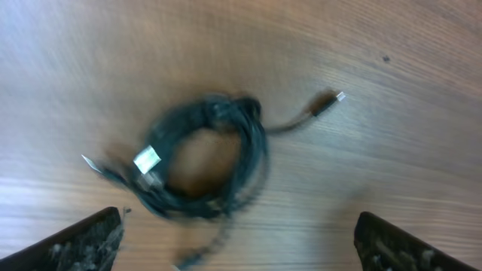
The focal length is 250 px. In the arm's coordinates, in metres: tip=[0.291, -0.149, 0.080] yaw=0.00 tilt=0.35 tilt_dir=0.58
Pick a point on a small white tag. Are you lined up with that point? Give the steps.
Small white tag: pixel (145, 159)
Going straight down, the gripper lands at: (203, 149)
Error right in the picture ≈ -0.041 m
Error up in the picture ≈ -0.004 m
Picture right, in the arm's axes = (cos(yaw), sin(yaw)) = (cos(0.00), sin(0.00)) = (1.000, 0.000)
Picture up, in the arm's axes = (-sin(yaw), cos(yaw)) = (0.000, 1.000)
Move = error right × picture right + error up × picture up = -0.041 × (1.000, 0.000) + (-0.004) × (0.000, 1.000) = (-0.041, -0.004) m
Goal = tip + move = (0.291, -0.149) + (-0.041, -0.004) = (0.250, -0.153) m
Distance to move = √((-0.041)² + (-0.004)²) = 0.041 m
Lined up (within 0.02 m)? 0.041 ≥ 0.02, so no
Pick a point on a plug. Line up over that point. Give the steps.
Plug: pixel (327, 105)
Going straight down, the gripper lands at: (203, 149)
Error right in the picture ≈ 0.104 m
Error up in the picture ≈ 0.030 m
Picture right, in the arm's axes = (cos(yaw), sin(yaw)) = (cos(0.00), sin(0.00)) = (1.000, 0.000)
Picture up, in the arm's axes = (-sin(yaw), cos(yaw)) = (0.000, 1.000)
Move = error right × picture right + error up × picture up = 0.104 × (1.000, 0.000) + 0.030 × (0.000, 1.000) = (0.104, 0.030) m
Goal = tip + move = (0.291, -0.149) + (0.104, 0.030) = (0.395, -0.119) m
Distance to move = √(0.104² + 0.030²) = 0.108 m
Lined up before moving (within 0.02 m)? 0.108 ≥ 0.02, so no
